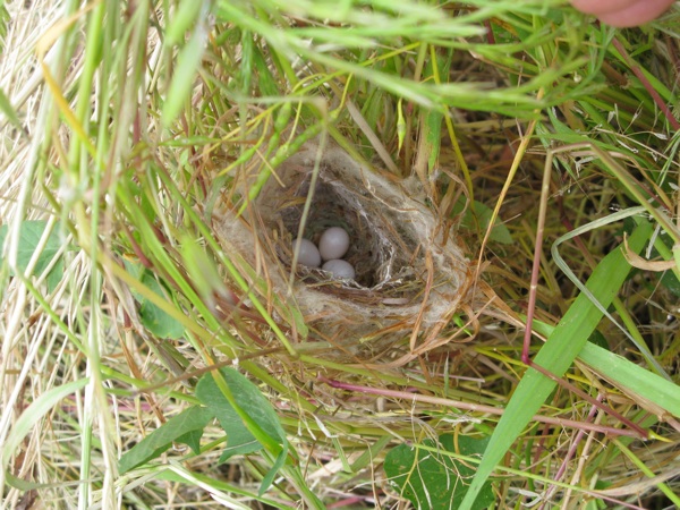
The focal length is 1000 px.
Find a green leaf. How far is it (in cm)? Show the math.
Location: (244, 418)
Opposite edges: (211, 374), (279, 468)
Span in the image = √((279 - 211)² + (468 - 374)²) = 116 px
Actual span ≈ 4.0 cm
Depth = focal length × actual span / span in the image = 1000 × 4.0 / 116 = 34.5 cm
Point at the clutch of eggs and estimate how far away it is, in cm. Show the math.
Location: (326, 253)
Opposite edges: (292, 241), (354, 269)
Span in the image = √((354 - 292)² + (269 - 241)²) = 68 px
Actual span ≈ 3.0 cm
Depth = focal length × actual span / span in the image = 1000 × 3.0 / 68 = 44.1 cm
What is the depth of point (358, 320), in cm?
37.5
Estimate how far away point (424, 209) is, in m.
0.372
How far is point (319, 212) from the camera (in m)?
0.453
